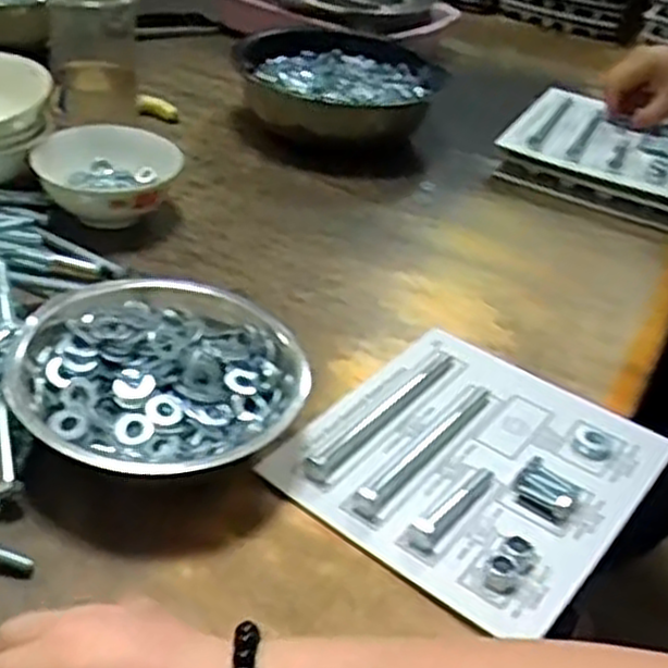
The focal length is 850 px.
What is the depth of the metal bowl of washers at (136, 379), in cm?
55.2
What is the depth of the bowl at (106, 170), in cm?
77.4
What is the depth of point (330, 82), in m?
0.94
